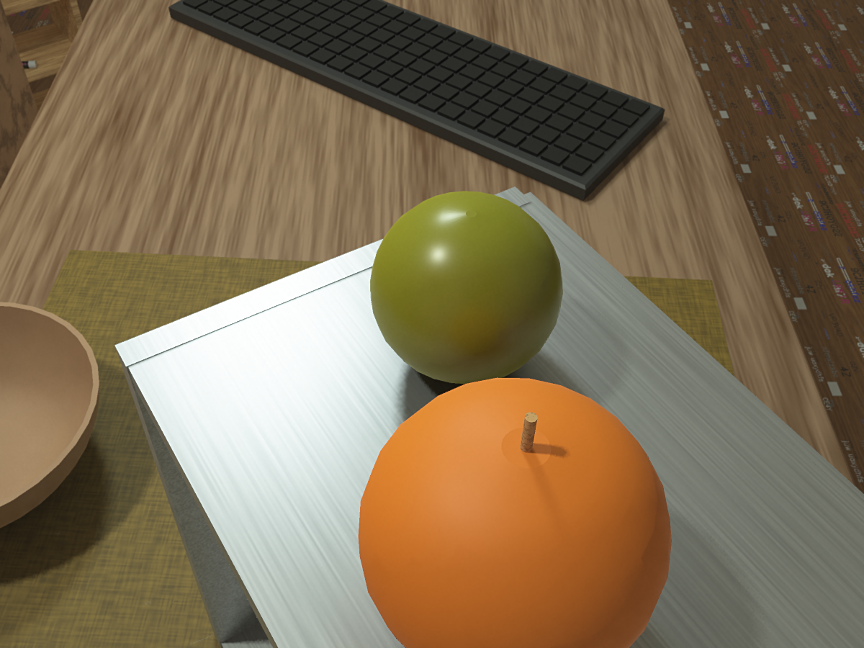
Q1. Distance from the ball @ column 466, row 287 to the keyboard @ column 442, row 83 (centimetres)? Digits only.
A1. 54

Q2. Is the keyboard @ column 442, row 83 nearer to the point the photo was taken from than the ball @ column 466, row 287?
A2. No.

Q3. Which sits closer to the camera, the point at column 347, row 369 or the point at column 302, row 73, in this frame?
A3. point at column 347, row 369

Q4. Figure out whether the point at column 321, row 71 or the point at column 532, row 450 is nearer the camera.
A4. point at column 532, row 450

Q5. What's the range from the camera to the point at column 860, row 277 (centimetres)? Digits only.
A5. 186

